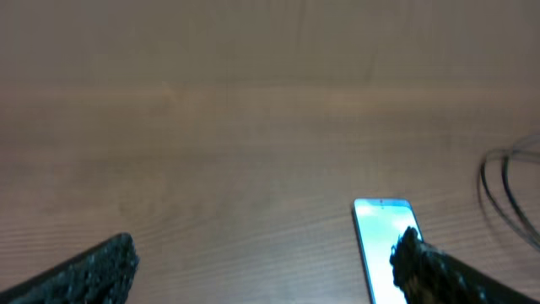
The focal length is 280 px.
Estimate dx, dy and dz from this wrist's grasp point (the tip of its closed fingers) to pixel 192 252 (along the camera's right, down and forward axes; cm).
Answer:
(-8.6, 7.9, 21.1)

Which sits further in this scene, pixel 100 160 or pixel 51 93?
pixel 51 93

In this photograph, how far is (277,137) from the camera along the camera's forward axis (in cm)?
43.3

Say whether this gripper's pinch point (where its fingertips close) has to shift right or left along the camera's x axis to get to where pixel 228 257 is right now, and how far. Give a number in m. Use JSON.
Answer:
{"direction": "left", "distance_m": 0.046}

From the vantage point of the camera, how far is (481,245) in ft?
1.078

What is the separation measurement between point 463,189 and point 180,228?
38.5 cm

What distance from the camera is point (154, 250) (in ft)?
1.004

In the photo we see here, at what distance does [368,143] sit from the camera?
1.423 feet

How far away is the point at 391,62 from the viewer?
513 millimetres

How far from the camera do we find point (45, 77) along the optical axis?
480mm

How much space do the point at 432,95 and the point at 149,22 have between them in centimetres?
52.3

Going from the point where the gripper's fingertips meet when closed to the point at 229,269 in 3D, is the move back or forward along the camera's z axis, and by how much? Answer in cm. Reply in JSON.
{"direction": "forward", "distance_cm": 20.1}

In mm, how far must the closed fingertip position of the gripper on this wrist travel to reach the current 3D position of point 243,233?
240

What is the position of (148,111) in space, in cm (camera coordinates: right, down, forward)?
(-20.5, -6.8, 45.9)

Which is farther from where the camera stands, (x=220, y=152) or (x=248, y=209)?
(x=220, y=152)

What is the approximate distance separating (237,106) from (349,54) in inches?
8.83

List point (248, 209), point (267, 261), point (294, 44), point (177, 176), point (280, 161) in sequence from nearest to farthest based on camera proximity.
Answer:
point (267, 261), point (248, 209), point (177, 176), point (280, 161), point (294, 44)

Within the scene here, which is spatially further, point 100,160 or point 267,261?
point 100,160

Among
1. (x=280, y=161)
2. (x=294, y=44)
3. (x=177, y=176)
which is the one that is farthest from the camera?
(x=294, y=44)

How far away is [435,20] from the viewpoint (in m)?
0.461

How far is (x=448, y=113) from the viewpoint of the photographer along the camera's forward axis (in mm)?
494

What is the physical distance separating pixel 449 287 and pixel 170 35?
48.6 centimetres

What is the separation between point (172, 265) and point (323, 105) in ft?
1.145

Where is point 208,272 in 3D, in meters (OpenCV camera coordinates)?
(-0.067, 0.129, 0.294)

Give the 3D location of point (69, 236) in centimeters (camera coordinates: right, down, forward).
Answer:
(-23.1, 9.7, 31.2)

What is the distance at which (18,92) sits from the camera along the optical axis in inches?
18.86

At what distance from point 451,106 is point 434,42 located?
0.401 feet
